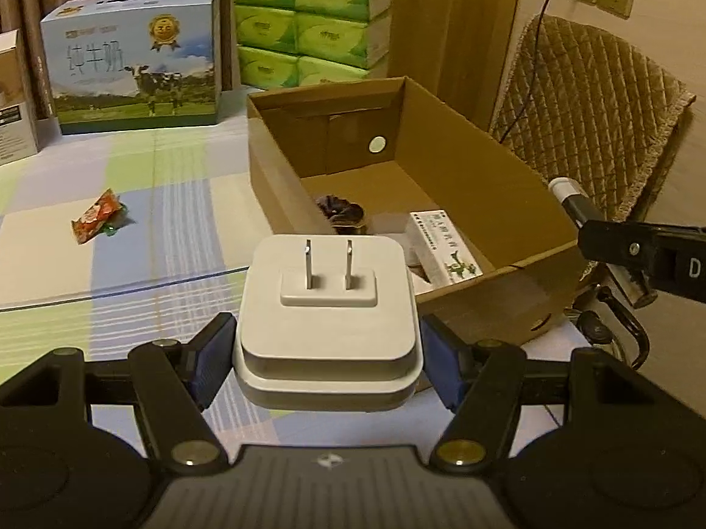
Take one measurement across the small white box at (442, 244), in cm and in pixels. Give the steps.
Real size ≈ 4.7 cm
Edge pixels: (418, 257), (461, 236)
Apparent size = sqrt((461 - 418)^2 + (257 - 236)^2) = 48 px
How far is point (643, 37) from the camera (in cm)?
66.0
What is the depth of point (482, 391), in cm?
7.9
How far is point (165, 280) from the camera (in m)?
0.44
